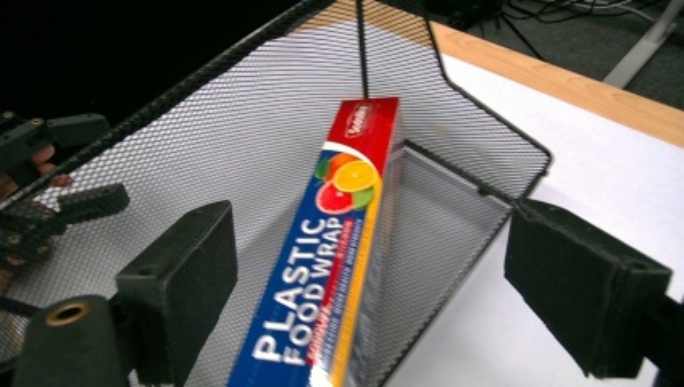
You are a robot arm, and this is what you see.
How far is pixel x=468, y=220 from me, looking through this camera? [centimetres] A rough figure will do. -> 30 cm.
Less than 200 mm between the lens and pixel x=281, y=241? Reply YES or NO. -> NO.
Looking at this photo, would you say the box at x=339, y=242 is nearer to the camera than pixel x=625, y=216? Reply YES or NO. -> YES.
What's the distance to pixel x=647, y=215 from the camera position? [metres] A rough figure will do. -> 0.29 m.
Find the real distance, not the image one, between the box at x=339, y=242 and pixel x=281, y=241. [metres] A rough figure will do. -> 0.13 m.
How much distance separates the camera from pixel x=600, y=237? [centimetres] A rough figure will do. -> 7 cm.
